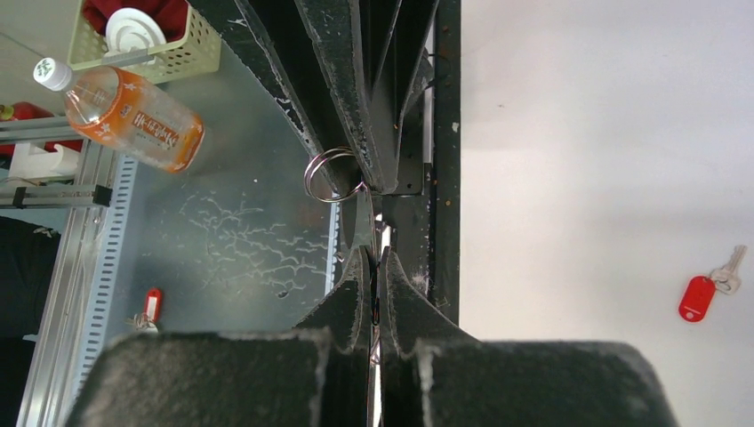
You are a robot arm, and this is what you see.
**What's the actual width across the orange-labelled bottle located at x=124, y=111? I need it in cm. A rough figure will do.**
9cm

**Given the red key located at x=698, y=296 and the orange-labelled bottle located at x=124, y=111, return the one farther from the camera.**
the orange-labelled bottle

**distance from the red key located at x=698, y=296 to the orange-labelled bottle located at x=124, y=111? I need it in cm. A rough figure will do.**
66cm

